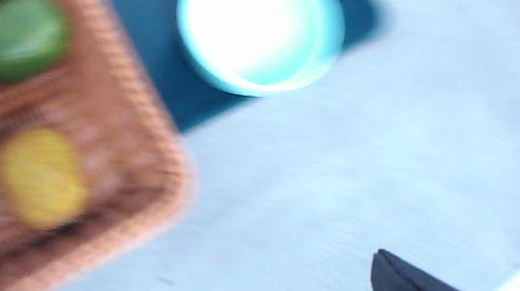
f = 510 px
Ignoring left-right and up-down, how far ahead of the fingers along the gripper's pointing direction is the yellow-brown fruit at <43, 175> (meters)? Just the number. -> 0.205
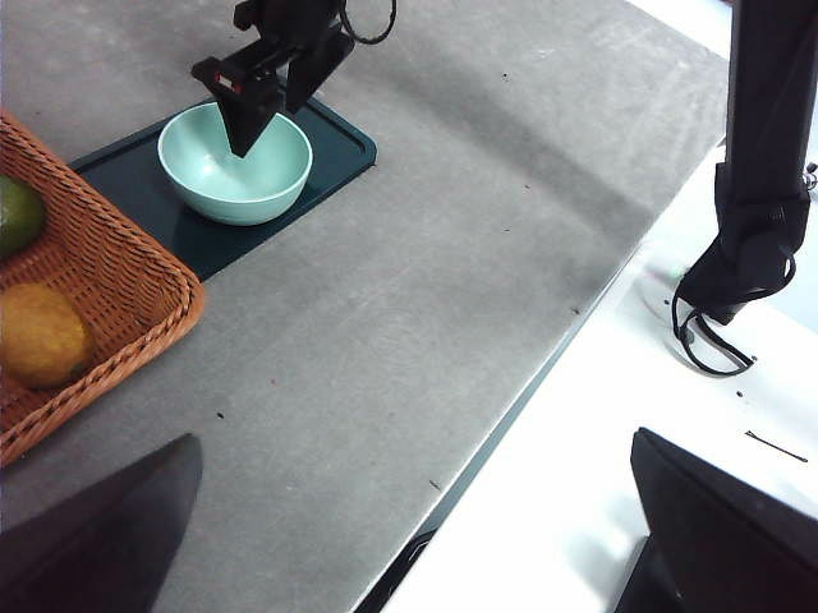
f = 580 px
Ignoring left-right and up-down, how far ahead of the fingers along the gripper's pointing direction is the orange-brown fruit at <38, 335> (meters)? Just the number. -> 0.222
